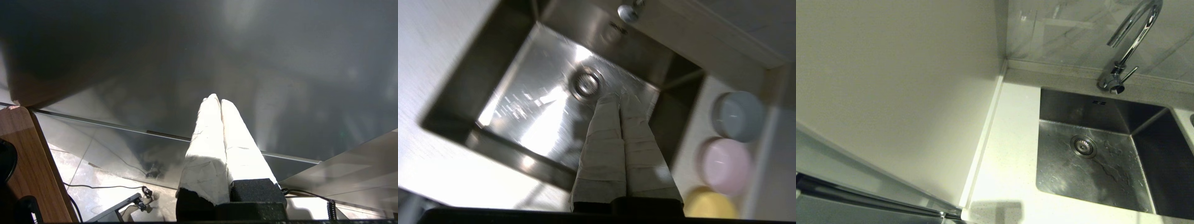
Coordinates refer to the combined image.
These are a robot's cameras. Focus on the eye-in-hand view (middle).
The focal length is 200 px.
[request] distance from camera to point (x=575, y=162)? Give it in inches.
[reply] It's about 24.3 inches away.
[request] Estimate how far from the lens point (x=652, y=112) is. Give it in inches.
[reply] Roughly 27.3 inches.
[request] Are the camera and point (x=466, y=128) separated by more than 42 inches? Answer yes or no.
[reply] no
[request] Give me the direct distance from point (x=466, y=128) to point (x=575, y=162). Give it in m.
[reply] roughly 0.316 metres
